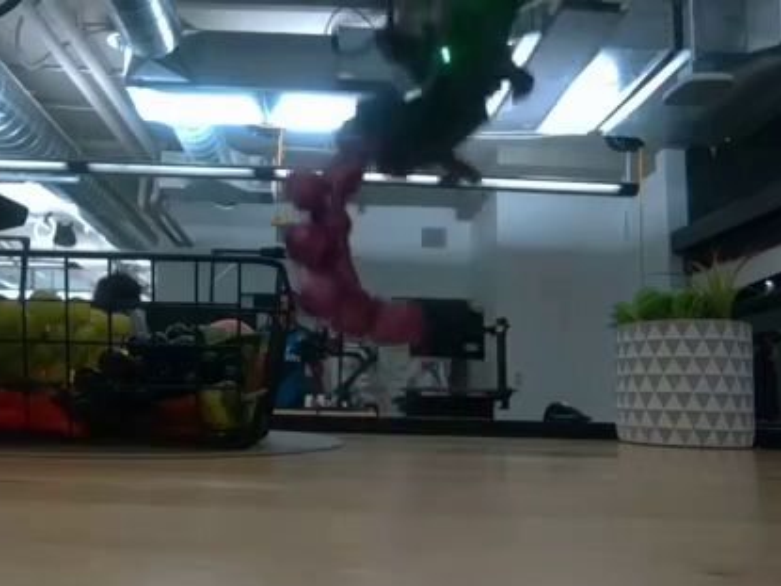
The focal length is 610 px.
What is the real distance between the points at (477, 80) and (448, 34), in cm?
4.4
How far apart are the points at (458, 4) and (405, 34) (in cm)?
7.0
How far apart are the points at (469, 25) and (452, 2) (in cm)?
2.2
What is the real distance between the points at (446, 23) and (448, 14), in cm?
0.7
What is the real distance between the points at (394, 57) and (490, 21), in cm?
9.4
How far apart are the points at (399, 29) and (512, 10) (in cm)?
10.3
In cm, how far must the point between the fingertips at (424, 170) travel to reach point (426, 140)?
10.7
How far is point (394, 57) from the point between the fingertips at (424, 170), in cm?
12.3
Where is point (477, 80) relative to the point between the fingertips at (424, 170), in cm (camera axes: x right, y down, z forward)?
2.6, -4.3, -11.6
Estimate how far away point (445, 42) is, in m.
0.49
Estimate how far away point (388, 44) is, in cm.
52.4
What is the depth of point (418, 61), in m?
0.52
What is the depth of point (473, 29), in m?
0.47
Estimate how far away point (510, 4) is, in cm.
45.7
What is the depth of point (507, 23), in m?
0.47
